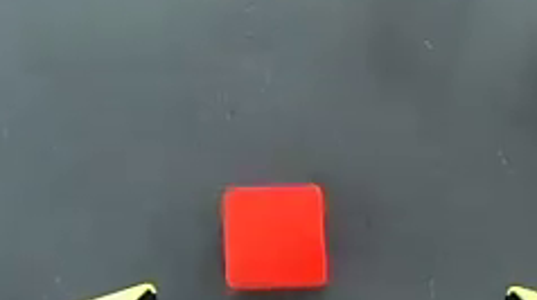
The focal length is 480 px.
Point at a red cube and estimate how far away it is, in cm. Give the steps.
Location: (274, 224)
Edges: (271, 185), (276, 287)
Apparent size = √((276 - 271)² + (287 - 185)²) = 102 px
Real size ≈ 3.1 cm
Distance from the camera = focal length × real size / apparent size = 480 × 3.1 / 102 = 14.6 cm
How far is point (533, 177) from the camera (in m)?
0.173
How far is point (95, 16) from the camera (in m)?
0.200
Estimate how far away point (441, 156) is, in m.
0.176
